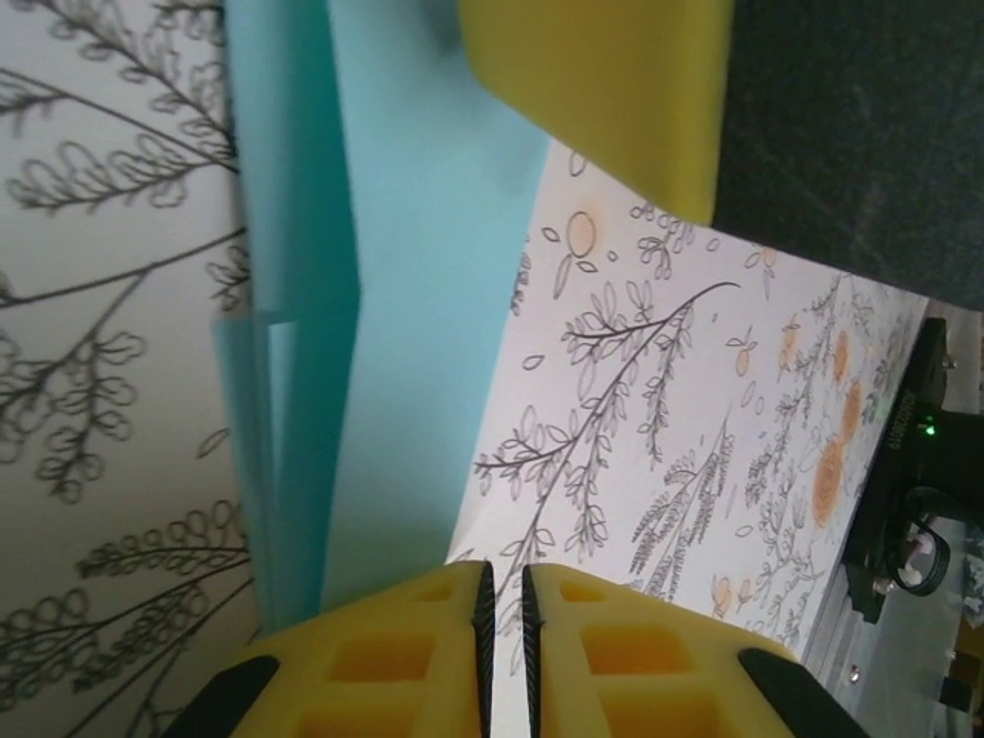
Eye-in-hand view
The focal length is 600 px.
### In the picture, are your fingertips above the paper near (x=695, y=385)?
no

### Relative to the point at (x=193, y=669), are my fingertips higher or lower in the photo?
higher

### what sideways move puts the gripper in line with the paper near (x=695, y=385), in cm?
right 5 centimeters

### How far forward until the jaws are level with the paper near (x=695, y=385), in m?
~0.07 meters

